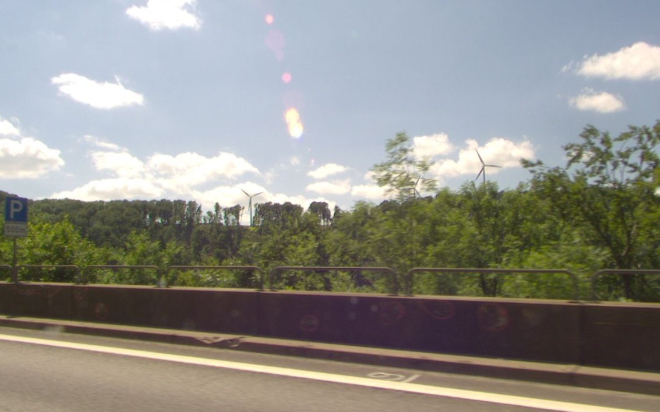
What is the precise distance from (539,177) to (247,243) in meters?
9.16

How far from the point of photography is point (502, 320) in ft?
23.5

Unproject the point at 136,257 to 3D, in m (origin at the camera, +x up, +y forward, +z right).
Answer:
(-2.13, 24.16, -8.30)

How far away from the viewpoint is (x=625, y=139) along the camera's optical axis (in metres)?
16.4

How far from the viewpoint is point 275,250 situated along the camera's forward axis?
74.4 feet

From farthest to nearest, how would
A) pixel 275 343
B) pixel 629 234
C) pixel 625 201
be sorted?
1. pixel 629 234
2. pixel 625 201
3. pixel 275 343

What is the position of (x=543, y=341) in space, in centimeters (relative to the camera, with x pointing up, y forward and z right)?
(-163, 687, 266)

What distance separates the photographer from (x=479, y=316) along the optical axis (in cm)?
731

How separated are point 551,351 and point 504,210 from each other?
585 inches

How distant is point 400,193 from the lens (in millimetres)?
13010

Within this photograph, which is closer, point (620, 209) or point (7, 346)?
point (7, 346)

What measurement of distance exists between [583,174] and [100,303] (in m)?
14.6

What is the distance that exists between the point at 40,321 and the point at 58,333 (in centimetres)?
110

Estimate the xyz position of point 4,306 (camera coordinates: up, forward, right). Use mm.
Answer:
(-2272, 13118, -7633)

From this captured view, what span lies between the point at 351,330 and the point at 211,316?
2833 millimetres

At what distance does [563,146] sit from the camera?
17.1 metres

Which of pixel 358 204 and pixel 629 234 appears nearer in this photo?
pixel 358 204

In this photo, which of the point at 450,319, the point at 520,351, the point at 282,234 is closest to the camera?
the point at 520,351

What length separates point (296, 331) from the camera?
881cm

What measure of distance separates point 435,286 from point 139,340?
7.06 metres

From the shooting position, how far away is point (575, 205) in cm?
1712

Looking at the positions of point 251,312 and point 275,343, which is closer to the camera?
point 275,343

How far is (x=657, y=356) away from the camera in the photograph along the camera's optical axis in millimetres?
6218
